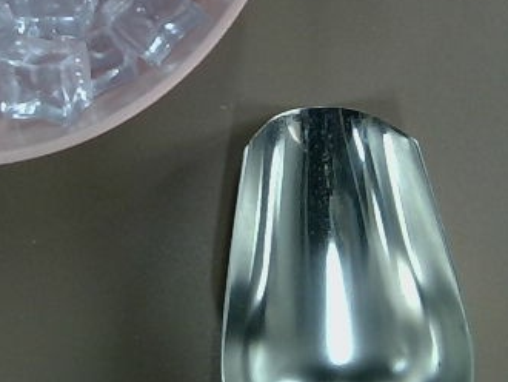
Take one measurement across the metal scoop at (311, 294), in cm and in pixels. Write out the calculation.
Physical size ≈ 9.3 cm
Opposite edges: (227, 294), (459, 294)
Size in the image = 459 − 227 = 232 px
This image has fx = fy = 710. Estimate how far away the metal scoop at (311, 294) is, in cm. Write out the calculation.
Distance from the camera = focal length × physical size / size in the image = 710 × 9.3 / 232 = 28.5 cm
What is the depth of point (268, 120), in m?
0.295
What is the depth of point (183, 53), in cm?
21.0
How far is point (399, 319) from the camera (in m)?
0.288
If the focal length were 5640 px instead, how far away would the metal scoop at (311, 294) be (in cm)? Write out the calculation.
Distance from the camera = focal length × physical size / size in the image = 5640 × 9.3 / 232 = 226.1 cm
